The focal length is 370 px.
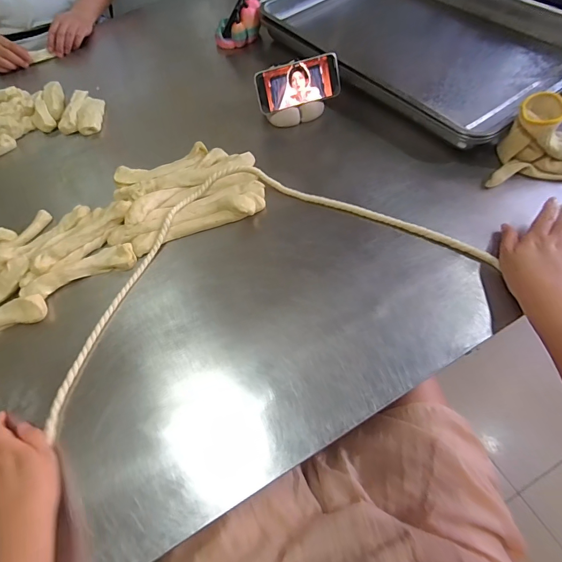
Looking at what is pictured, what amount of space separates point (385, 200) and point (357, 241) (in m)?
0.095

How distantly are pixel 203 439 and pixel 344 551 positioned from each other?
22.5cm

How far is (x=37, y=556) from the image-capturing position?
1.145 feet

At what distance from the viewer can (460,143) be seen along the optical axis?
0.613m

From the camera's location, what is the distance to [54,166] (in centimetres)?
64.0

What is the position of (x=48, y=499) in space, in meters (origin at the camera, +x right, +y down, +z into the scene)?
(-0.247, 0.228, 0.378)

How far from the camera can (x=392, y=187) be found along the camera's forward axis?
1.955ft

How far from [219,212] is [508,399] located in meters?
0.956

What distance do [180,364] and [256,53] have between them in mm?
780

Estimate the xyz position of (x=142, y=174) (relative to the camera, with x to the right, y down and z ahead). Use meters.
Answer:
(-0.250, -0.192, 0.612)

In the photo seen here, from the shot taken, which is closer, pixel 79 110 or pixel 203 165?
pixel 203 165

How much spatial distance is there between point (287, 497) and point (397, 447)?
179 mm

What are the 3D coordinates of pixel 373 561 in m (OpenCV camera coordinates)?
(0.098, 0.310, 0.453)

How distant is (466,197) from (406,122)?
0.635 ft

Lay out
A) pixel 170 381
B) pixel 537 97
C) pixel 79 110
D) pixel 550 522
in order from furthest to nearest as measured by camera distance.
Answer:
pixel 550 522, pixel 79 110, pixel 537 97, pixel 170 381

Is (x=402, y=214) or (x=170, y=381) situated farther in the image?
(x=402, y=214)

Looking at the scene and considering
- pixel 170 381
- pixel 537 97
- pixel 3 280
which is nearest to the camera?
pixel 170 381

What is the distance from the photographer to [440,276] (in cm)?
52.2

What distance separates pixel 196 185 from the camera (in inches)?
23.00

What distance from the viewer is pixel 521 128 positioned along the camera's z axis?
574mm

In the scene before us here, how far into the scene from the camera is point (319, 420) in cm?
44.8

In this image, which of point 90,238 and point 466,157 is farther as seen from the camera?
point 466,157

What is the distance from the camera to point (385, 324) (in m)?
0.497
